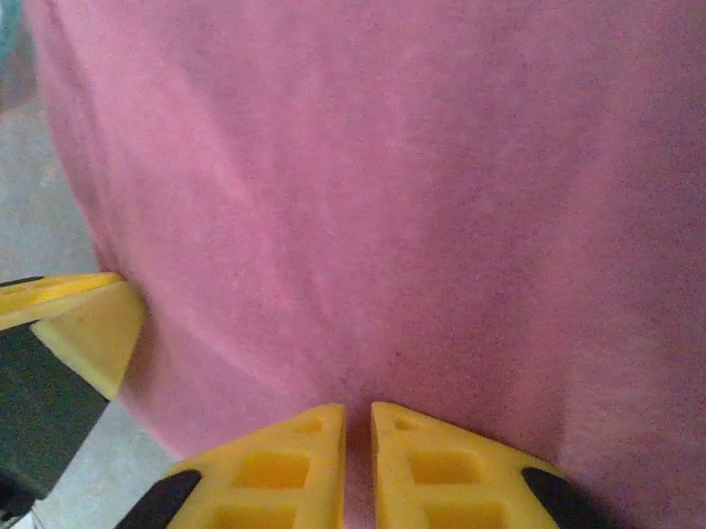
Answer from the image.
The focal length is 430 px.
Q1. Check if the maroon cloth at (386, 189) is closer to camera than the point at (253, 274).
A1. yep

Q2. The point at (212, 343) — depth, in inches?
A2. 5.8

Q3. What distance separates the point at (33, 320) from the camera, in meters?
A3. 0.133

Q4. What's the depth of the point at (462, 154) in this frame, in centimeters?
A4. 7.0

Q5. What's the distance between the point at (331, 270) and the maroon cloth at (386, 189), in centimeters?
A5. 2.3

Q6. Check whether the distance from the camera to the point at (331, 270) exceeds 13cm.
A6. nope

